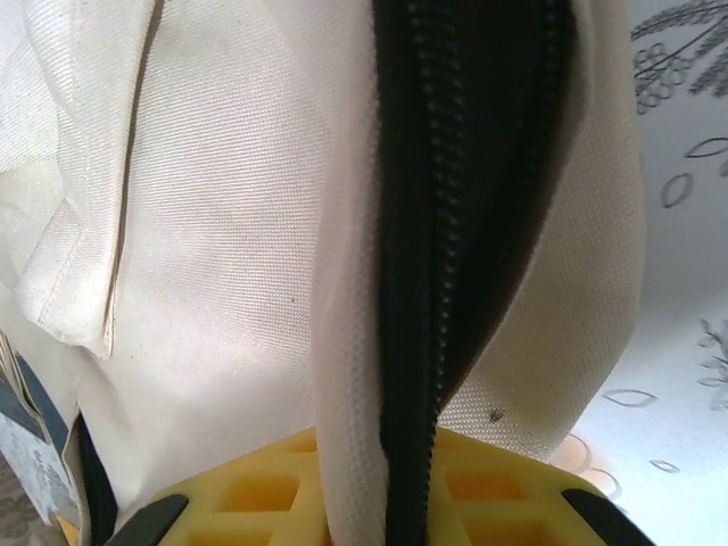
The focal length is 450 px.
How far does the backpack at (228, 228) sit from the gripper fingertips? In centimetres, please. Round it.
I estimate 8 centimetres.
